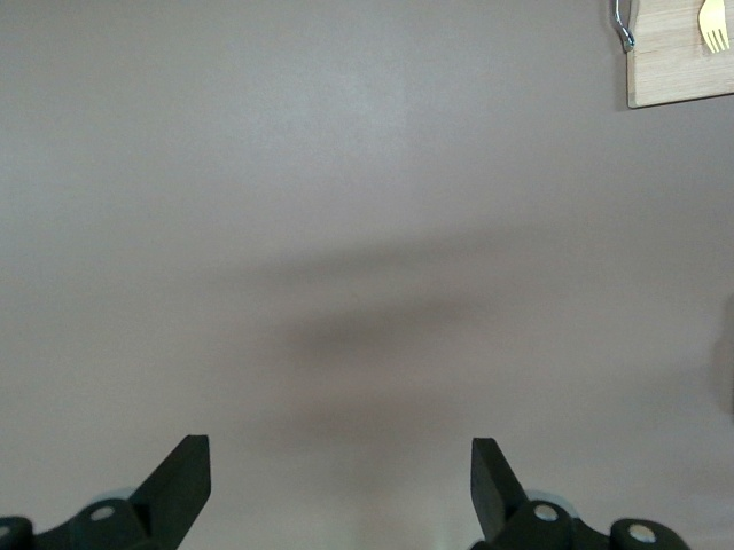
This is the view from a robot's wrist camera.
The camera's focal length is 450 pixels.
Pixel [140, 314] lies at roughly 0.555 m from the camera.
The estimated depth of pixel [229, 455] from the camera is 0.609 m.
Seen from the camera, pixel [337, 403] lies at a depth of 0.591 m.
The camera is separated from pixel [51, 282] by 0.543 m.
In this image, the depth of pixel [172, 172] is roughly 0.511 m.
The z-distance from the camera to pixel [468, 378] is 0.585 m.
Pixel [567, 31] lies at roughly 0.480 m from the camera.
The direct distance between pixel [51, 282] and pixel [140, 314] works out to 0.113 m.
